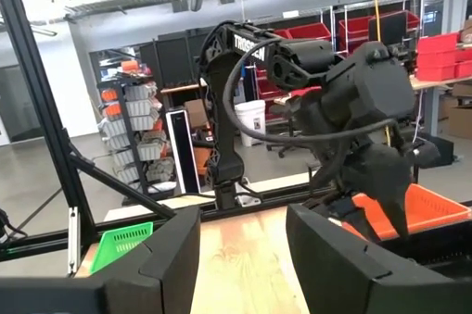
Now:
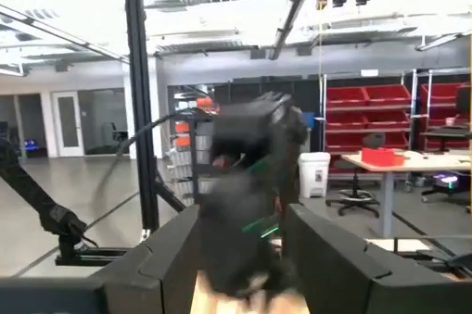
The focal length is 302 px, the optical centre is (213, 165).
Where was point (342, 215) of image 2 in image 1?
[283, 157]
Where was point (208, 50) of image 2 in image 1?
[125, 7]
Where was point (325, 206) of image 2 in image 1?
[266, 151]
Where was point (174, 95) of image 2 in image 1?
[100, 63]
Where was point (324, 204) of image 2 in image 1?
[265, 149]
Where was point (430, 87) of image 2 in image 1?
[346, 23]
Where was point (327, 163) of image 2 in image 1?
[263, 110]
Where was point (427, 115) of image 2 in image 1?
[346, 50]
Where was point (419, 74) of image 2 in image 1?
[336, 11]
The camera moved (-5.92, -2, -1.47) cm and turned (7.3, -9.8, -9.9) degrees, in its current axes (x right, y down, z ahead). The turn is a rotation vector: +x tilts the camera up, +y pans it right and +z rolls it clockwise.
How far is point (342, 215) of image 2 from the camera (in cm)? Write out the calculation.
Match in image 1: (283, 157)
Lens distortion: small
Without the rotation = (283, 157) rotated by (-7.3, 9.8, 9.9) degrees = (338, 214)
Parallax in x = 338 - 342 = -4 px, too small to triangulate
Depth by eye ≈ 323.0 cm
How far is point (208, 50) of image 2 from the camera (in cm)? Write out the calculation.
Match in image 1: (125, 7)
Lens distortion: small
Without the rotation = (125, 7) rotated by (-7.3, 9.8, 9.9) degrees = (205, 49)
Parallax in x = 205 - 208 = -3 px, too small to triangulate
Depth by eye ≈ 494.7 cm
